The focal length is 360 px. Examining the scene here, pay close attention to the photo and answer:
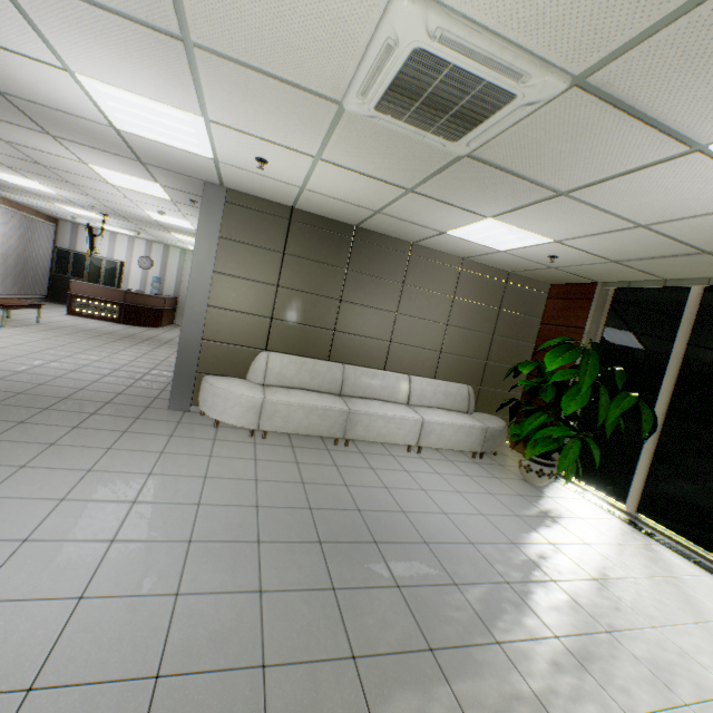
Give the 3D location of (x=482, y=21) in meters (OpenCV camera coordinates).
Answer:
(0.57, -1.52, 1.61)

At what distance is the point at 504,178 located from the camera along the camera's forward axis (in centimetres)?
304

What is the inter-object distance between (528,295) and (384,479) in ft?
15.1

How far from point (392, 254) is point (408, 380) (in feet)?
6.99

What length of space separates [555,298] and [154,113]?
6.66 meters

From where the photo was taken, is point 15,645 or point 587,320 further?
point 587,320

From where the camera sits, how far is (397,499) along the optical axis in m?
3.98

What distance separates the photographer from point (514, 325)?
6.77 m

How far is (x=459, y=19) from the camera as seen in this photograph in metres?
1.63

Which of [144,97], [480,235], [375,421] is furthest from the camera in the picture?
[375,421]

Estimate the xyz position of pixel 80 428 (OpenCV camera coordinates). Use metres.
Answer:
(-3.15, 0.82, 4.07)

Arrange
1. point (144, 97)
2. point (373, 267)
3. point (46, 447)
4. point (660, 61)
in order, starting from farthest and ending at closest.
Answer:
point (373, 267) → point (46, 447) → point (144, 97) → point (660, 61)

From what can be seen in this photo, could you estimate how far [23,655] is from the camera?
168 centimetres

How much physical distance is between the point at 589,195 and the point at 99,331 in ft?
39.0

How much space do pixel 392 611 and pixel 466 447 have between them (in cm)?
378

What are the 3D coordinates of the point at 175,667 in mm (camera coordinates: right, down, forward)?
(-895, 1540, 1763)

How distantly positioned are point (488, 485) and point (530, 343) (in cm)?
325

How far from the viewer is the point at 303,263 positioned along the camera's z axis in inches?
216

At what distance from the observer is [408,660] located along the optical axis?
207 centimetres

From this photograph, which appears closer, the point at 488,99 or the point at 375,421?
the point at 488,99

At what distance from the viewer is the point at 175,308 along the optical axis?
1579 cm

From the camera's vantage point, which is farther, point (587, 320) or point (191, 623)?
point (587, 320)

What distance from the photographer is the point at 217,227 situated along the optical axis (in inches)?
199
